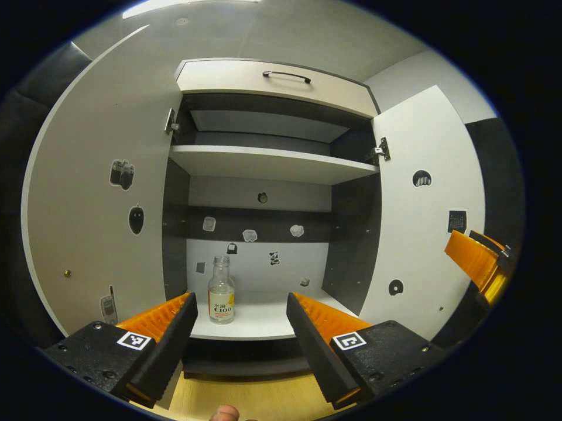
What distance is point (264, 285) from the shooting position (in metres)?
0.571

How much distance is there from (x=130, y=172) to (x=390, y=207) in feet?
1.534

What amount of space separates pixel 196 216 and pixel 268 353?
54.1 cm

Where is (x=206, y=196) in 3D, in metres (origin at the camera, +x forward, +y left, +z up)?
(0.542, 0.228, 0.051)

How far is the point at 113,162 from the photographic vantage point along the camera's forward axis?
126 millimetres

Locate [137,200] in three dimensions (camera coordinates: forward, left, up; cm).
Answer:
(18.6, 18.0, 1.6)

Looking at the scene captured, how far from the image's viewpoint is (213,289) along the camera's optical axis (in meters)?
0.345

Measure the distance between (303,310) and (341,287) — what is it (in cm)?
46.1

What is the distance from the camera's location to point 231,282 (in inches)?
14.62

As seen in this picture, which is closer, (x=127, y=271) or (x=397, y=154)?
(x=127, y=271)

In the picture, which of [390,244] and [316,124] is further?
[316,124]

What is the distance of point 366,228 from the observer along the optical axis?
44.4cm

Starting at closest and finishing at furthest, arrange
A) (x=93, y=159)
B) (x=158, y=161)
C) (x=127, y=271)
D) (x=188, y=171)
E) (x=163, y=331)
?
(x=163, y=331) → (x=93, y=159) → (x=127, y=271) → (x=158, y=161) → (x=188, y=171)

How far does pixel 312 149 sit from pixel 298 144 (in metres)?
0.055

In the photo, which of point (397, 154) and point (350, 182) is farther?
point (350, 182)

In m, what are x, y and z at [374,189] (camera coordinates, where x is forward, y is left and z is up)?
(0.422, -0.236, 0.058)

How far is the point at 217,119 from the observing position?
464 millimetres

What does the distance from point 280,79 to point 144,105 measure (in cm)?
29.7

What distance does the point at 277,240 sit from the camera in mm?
584

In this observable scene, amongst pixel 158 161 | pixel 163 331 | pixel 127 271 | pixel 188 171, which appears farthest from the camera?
pixel 188 171

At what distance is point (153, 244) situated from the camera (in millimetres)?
236

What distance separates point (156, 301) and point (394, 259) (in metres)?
0.457

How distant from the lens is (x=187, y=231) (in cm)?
52.1
